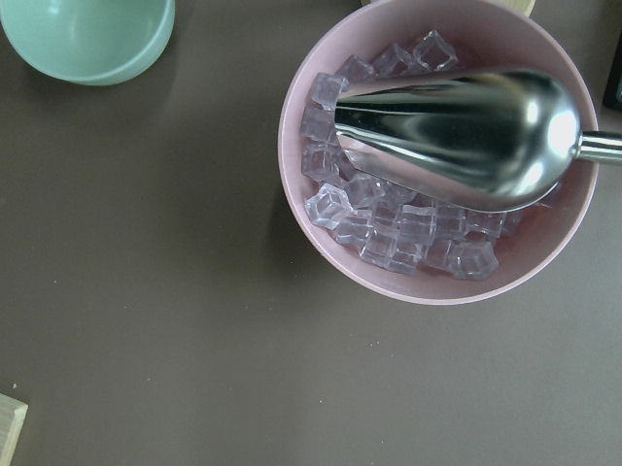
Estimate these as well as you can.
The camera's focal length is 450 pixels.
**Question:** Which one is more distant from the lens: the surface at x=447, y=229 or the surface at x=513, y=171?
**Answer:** The surface at x=447, y=229.

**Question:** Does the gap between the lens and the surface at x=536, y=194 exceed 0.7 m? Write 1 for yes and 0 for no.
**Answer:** 0

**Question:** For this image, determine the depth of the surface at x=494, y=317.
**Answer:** 0.369 m.

